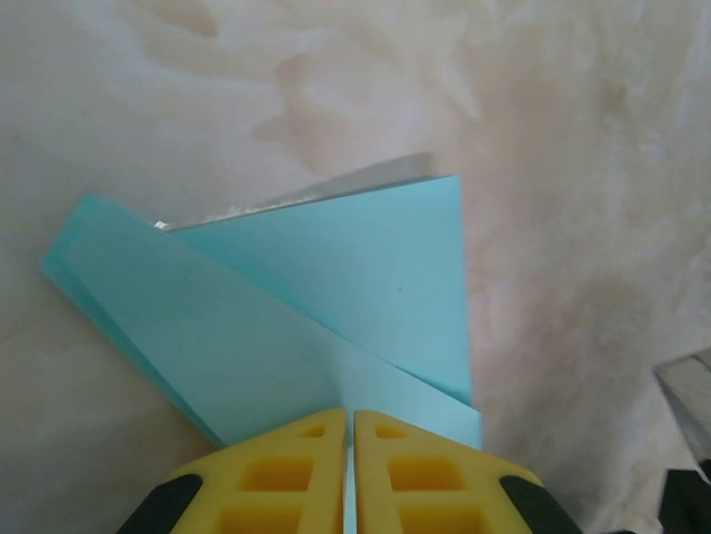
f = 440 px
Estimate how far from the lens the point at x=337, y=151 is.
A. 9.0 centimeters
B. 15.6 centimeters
A.
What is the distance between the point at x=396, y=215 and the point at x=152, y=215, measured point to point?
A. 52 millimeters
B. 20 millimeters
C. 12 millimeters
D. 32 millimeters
A.
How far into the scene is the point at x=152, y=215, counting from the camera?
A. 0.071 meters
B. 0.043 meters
A.
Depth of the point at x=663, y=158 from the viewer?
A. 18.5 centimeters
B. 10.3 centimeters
A.
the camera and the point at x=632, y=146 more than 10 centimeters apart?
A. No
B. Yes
B.
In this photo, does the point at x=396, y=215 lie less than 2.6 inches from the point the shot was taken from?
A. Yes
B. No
B.
